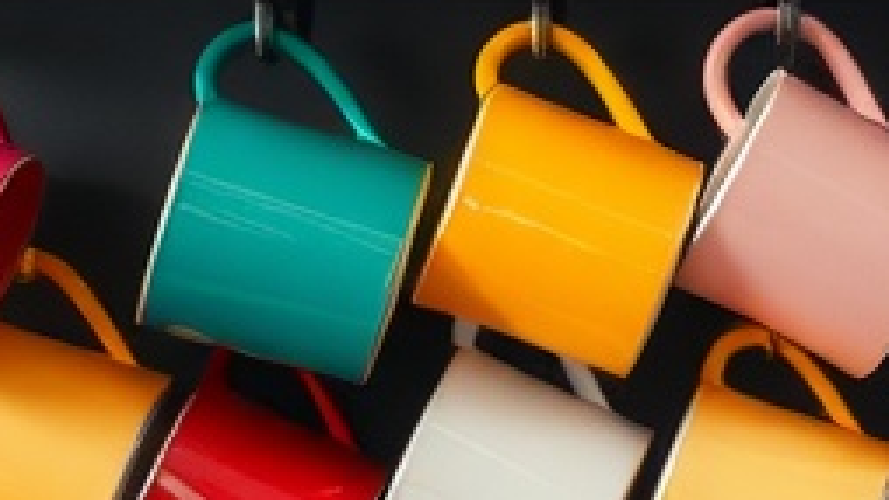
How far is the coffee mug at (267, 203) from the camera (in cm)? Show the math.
Opposite edges: (312, 46), (236, 356)
Actual span: about 13.3 cm
Span in pixels = sqrt((312 - 236)^2 + (356 - 46)^2) = 319 px
Focal length: about 2840 px
Distance = focal length * actual span / span in pixels = 2840 * 13.3 / 319 = 118.4 cm
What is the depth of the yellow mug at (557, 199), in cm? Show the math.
Opposite edges: (578, 34), (474, 330)
Actual span: about 12.9 cm
Span in pixels = sqrt((578 - 474)^2 + (330 - 34)^2) = 314 px
Distance = focal length * actual span / span in pixels = 2840 * 12.9 / 314 = 116.7 cm
